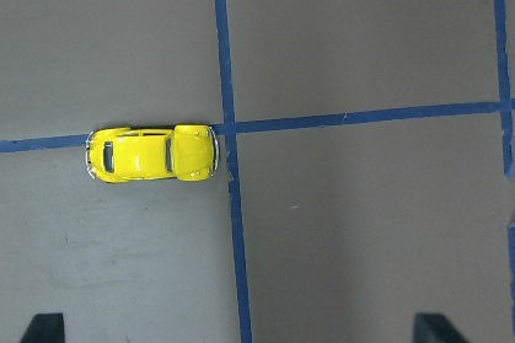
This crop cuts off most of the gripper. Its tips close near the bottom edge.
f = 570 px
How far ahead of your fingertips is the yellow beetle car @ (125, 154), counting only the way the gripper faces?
0.301 meters
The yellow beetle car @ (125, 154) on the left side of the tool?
Yes
